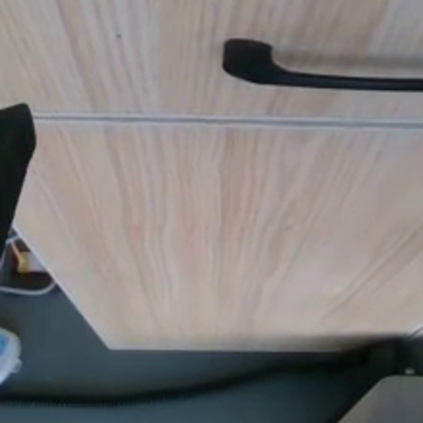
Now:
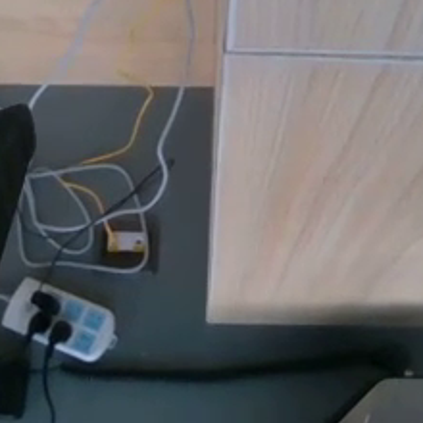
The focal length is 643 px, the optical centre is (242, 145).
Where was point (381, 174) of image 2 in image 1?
[182, 222]
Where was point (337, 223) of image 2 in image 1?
[170, 265]
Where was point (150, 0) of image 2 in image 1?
hidden
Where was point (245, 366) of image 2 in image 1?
[148, 391]
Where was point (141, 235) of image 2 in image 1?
hidden
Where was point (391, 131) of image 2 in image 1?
[161, 185]
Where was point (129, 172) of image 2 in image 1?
hidden
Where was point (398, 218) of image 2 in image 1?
[232, 260]
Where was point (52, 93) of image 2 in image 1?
out of view
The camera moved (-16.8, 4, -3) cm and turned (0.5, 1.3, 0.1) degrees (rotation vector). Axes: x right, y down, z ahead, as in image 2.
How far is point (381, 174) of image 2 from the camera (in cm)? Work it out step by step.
Same point in image 1: (182, 222)
Lens distortion: small
Without the rotation = (182, 222) rotated by (-0.5, -1.3, -0.1) degrees = (167, 228)
Disparity in x = 167 − 381 = -214 px
Pixels from centre = 167 − 242 = -75 px
Depth = (focal length × move right − pixels from centre × move ahead) / disparity = (643 × (-16.8) − (-75) × (-3)) / (-214) = (-10802.4 − 225) / (-214) = -11027.4 / (-214) = 51.5 cm
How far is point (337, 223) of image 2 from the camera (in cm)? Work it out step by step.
Same point in image 1: (170, 265)
Lens distortion: small
Without the rotation = (170, 265) rotated by (-0.5, -1.3, -0.1) degrees = (155, 271)
Disparity in x = 155 − 337 = -182 px
Pixels from centre = 155 − 242 = -87 px
Depth = (focal length × move right − pixels from centre × move ahead) / disparity = (643 × (-16.8) − (-87) × (-3)) / (-182) = (-10802.4 − 261) / (-182) = -11063.4 / (-182) = 60.8 cm
